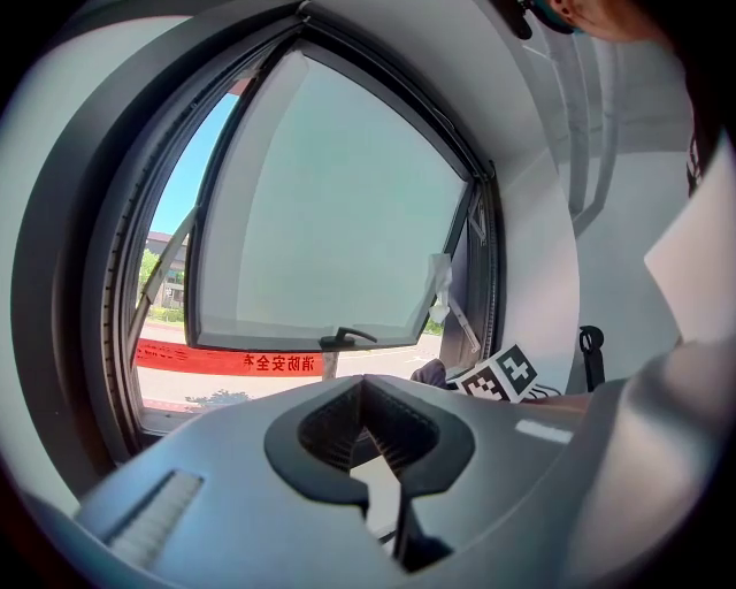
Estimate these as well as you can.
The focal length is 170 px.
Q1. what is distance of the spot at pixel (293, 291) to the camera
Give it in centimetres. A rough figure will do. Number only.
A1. 43

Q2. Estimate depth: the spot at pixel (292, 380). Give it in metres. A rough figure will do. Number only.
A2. 3.74

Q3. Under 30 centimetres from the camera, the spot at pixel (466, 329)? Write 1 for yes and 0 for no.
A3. 0

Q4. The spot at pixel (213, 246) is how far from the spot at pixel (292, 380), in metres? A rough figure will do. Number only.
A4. 4.34

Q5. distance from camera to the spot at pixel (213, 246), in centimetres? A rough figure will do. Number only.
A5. 29

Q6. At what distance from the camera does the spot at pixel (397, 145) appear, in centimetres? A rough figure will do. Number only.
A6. 44

